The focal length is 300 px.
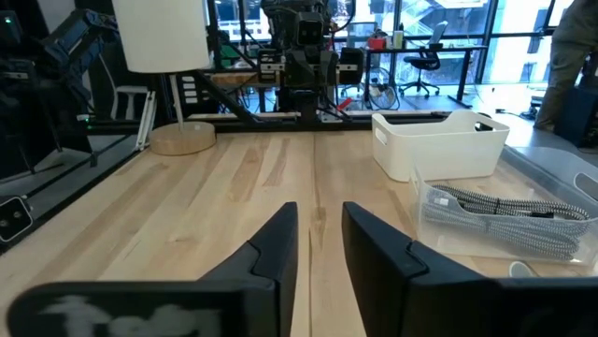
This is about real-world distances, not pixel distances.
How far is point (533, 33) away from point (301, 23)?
468.7cm

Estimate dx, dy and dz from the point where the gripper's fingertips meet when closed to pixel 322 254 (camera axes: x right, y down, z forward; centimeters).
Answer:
(1.7, 7.9, 23.4)

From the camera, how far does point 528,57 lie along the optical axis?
3.929 m

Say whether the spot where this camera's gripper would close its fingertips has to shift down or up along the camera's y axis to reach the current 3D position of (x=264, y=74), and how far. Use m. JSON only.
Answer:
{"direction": "up", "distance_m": 0.178}

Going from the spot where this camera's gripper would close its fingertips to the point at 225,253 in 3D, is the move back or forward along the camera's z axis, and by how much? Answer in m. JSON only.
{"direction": "forward", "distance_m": 0.239}

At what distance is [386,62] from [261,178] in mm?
3871

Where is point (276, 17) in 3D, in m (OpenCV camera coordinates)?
(-0.040, -0.271, 0.549)

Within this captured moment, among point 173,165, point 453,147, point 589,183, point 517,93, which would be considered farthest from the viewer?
point 517,93

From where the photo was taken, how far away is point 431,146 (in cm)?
46.1

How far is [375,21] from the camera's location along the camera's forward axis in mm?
3725

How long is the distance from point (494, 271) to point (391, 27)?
4.014 meters

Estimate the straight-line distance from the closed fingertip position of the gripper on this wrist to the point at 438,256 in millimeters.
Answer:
46

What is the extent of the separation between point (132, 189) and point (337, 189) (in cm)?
33.6

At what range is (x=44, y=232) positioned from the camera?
39.2 cm

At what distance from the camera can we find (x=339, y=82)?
1.812 ft

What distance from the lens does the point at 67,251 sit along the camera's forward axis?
35.8 centimetres

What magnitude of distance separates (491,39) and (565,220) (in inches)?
178.47

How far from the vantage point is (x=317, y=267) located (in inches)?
12.78

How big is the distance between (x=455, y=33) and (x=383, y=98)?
1.284 meters

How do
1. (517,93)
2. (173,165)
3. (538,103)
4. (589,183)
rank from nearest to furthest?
(589,183), (173,165), (538,103), (517,93)

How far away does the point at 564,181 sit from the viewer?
0.384m

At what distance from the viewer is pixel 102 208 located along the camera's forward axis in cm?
44.5

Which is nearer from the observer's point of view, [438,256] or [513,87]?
[438,256]

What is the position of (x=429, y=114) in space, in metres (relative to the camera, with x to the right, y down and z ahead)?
(0.341, -0.137, 0.789)

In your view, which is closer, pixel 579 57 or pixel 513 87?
pixel 579 57

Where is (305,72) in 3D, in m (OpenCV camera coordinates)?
(0.011, -0.157, 0.507)
